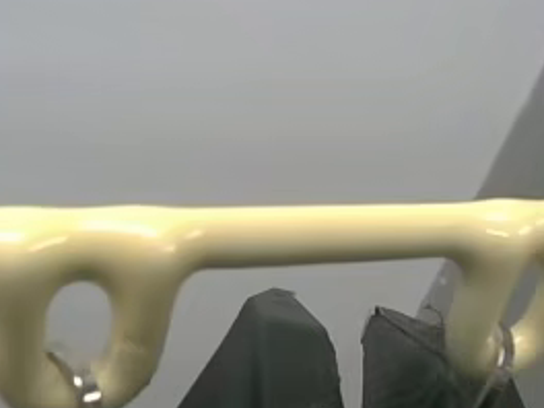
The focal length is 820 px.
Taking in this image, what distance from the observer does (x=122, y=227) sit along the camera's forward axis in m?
0.070

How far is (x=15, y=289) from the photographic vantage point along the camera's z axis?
0.068 m

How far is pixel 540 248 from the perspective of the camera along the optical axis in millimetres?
78

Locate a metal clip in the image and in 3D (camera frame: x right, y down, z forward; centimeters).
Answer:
(497, 376), at (2.1, 1.6, 7.7)

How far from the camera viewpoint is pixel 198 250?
71mm
